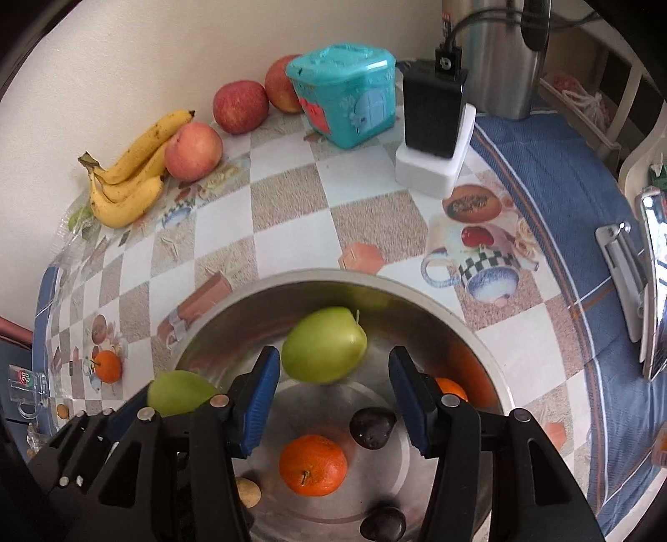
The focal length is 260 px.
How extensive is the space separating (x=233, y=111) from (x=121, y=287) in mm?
250

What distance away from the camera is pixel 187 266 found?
0.704ft

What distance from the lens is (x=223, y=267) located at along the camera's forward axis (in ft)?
0.669

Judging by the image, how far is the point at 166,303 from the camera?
208mm

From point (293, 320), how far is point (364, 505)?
0.139 meters

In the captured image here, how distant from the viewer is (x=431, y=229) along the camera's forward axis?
0.575 feet

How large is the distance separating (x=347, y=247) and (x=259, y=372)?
0.118m

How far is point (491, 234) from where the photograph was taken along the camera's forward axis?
163mm

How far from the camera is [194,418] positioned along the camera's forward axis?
0.212 feet

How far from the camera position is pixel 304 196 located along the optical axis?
20.9 centimetres

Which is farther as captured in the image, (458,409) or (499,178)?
(499,178)

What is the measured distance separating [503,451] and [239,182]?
0.281 m

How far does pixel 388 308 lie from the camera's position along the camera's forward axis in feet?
0.467

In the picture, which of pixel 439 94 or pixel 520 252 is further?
pixel 520 252

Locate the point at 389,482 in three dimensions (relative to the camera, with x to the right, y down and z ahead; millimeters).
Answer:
(37, 126, 126)

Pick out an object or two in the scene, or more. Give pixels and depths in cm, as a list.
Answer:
- steel bowl (469, 336): 11.8 cm

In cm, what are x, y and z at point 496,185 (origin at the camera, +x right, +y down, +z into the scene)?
(14.1, -8.7, 17.5)

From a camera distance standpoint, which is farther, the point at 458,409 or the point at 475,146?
the point at 475,146
